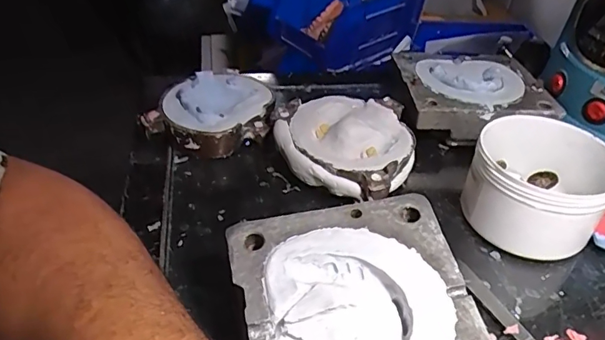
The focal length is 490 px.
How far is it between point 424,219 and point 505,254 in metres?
0.103

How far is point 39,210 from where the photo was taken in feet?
0.818

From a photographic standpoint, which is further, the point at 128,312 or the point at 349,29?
the point at 349,29

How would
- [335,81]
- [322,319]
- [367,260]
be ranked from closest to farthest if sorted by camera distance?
[322,319] < [367,260] < [335,81]

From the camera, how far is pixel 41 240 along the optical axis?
0.235 meters

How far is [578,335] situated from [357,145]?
190 millimetres

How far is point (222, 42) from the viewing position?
3.234 ft

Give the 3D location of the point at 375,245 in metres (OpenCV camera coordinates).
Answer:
(0.039, 0.040, 0.257)

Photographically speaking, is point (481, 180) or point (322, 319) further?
point (481, 180)

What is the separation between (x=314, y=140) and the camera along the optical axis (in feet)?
1.268

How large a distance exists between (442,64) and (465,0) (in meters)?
0.504

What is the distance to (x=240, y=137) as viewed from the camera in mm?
401

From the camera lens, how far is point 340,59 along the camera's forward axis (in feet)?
1.762

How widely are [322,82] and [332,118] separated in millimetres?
112

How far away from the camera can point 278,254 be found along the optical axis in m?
0.254

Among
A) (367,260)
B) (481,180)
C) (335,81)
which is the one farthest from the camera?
(335,81)

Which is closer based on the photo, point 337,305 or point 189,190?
point 337,305

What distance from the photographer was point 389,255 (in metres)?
0.252

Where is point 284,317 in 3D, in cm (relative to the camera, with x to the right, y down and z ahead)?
(-0.8, 7.0, 23.1)

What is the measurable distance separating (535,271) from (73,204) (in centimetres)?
29.0

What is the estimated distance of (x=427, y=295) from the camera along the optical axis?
238 mm

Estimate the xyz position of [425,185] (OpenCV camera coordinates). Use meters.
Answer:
(0.112, 0.014, 0.444)

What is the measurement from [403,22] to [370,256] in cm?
40.2
